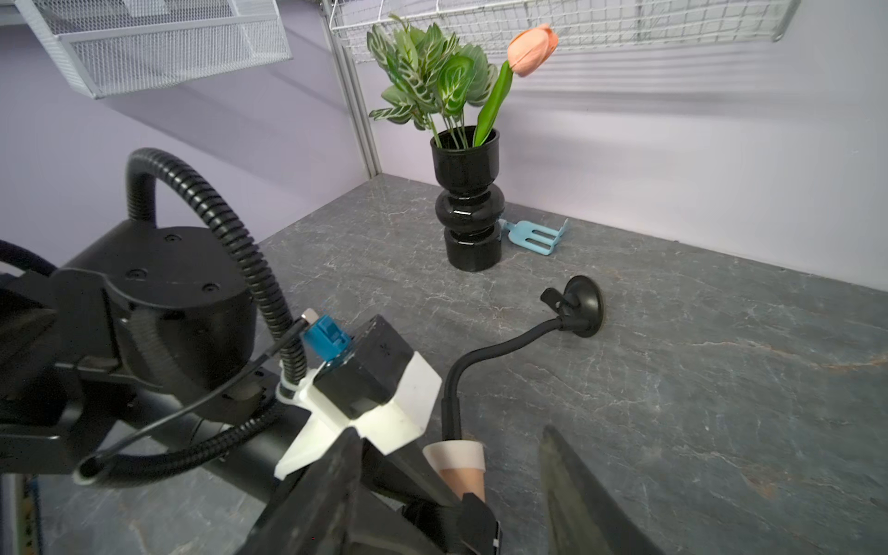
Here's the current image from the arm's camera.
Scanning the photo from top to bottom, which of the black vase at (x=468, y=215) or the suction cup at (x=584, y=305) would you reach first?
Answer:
The black vase
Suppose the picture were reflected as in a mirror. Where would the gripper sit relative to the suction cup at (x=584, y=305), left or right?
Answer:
Right
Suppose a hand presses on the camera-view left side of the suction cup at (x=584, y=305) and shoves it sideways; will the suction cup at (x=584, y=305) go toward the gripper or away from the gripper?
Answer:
Away from the gripper
